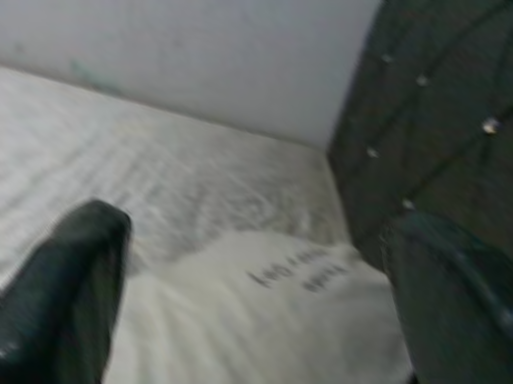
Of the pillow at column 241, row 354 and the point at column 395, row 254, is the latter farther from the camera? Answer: No
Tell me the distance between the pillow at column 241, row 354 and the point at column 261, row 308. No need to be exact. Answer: 3 inches
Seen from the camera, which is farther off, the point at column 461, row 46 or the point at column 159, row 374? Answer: The point at column 461, row 46
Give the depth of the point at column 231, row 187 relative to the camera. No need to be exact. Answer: 42 inches
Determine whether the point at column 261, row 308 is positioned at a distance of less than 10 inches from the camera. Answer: No
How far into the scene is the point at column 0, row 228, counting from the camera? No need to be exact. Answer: 28 inches
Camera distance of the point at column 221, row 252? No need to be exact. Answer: 24 inches
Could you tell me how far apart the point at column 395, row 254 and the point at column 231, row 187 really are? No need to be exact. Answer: 38 inches
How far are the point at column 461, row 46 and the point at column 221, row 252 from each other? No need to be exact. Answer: 19 inches
